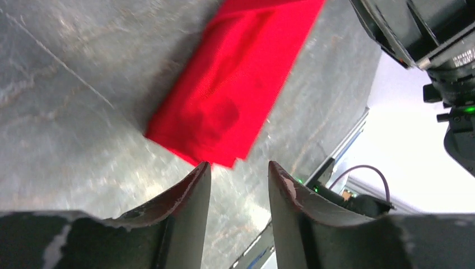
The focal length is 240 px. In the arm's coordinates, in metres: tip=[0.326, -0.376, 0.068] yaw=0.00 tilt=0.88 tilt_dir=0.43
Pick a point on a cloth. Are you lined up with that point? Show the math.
Cloth: at (206, 123)
Going straight down, the gripper lands at: (214, 151)
Offset right in the picture ≈ 0.000 m
Offset up in the picture ≈ 0.020 m
Picture right, in the arm's axes = (cos(yaw), sin(yaw)) = (cos(0.00), sin(0.00)) = (1.000, 0.000)
Picture up, in the arm's axes = (-sin(yaw), cos(yaw)) = (0.000, 1.000)
Move = offset right × picture right + offset up × picture up = 0.000 × (1.000, 0.000) + 0.020 × (0.000, 1.000) = (0.000, 0.020) m
Goal = tip + move = (0.326, -0.376) + (0.000, 0.020) = (0.326, -0.356) m
Distance to move = √(0.000² + 0.020²) = 0.02000 m
Lined up (within 0.02 m)? 0.02000 ≥ 0.02, so no
